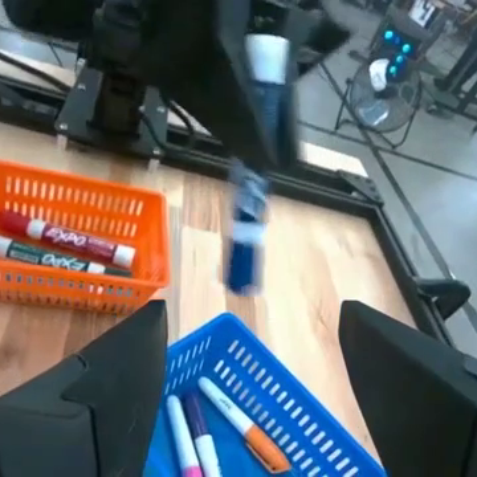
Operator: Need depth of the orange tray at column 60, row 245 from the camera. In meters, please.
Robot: 0.367 m.
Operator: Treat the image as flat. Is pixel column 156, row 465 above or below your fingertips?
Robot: Below.
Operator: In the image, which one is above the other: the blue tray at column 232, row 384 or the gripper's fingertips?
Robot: The gripper's fingertips.
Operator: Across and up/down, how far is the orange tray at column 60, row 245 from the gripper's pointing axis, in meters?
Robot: 0.142 m to the left, 0.077 m down.
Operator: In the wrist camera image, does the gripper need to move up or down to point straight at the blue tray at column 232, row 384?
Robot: Down.
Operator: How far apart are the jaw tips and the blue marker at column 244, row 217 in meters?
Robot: 0.081 m.
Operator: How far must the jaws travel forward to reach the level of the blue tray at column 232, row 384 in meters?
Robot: 0.168 m.
